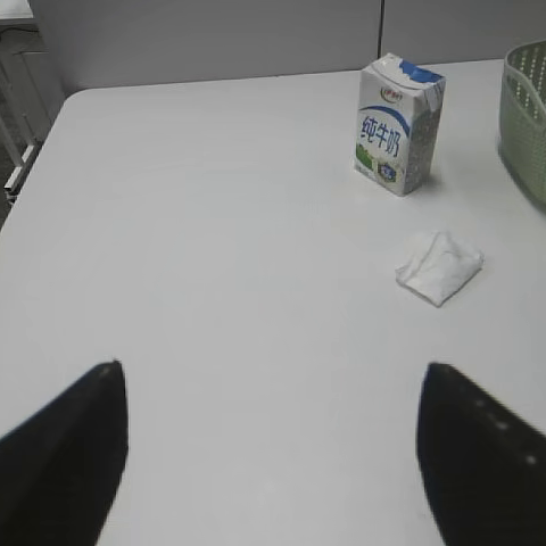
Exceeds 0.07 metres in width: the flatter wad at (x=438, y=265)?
no
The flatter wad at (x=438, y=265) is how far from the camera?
0.43 metres
